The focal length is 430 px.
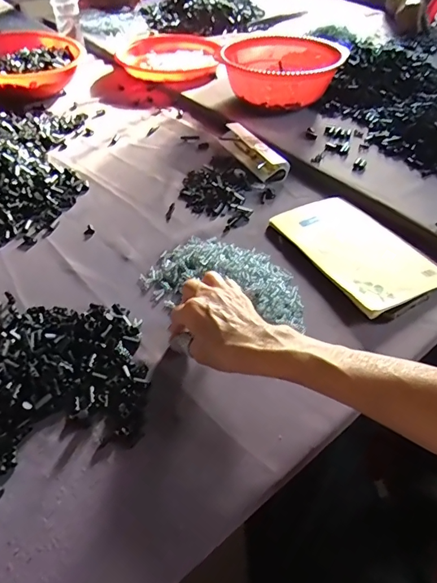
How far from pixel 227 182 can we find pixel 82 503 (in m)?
0.491

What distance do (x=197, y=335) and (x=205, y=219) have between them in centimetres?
27.5

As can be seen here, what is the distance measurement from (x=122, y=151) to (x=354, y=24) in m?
1.203

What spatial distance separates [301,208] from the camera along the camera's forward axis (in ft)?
2.016

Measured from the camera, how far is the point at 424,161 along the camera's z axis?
692mm

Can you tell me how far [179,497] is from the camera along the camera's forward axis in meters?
0.340

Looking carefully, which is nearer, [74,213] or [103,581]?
[103,581]

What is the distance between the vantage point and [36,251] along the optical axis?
1.861 ft

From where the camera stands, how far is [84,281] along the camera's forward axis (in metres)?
0.527

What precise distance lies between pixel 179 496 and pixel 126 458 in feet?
0.192

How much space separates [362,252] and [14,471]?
44.9 centimetres

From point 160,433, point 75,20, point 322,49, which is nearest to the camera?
point 160,433

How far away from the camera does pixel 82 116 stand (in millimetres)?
861

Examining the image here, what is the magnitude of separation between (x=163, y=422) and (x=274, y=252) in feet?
0.921

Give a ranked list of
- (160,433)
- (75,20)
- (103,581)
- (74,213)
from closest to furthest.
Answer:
(103,581), (160,433), (74,213), (75,20)

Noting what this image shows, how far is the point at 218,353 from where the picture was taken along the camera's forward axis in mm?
373

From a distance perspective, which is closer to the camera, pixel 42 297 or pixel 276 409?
pixel 276 409

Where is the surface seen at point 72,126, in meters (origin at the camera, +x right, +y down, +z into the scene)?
(-0.286, -0.324, 0.833)

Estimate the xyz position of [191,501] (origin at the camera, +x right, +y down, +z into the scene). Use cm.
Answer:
(-2.1, 16.7, 33.7)

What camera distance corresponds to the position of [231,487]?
0.346 m

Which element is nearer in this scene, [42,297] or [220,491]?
[220,491]

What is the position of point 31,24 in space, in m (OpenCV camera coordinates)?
(-0.618, -0.880, 1.403)

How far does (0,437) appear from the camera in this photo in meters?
0.367
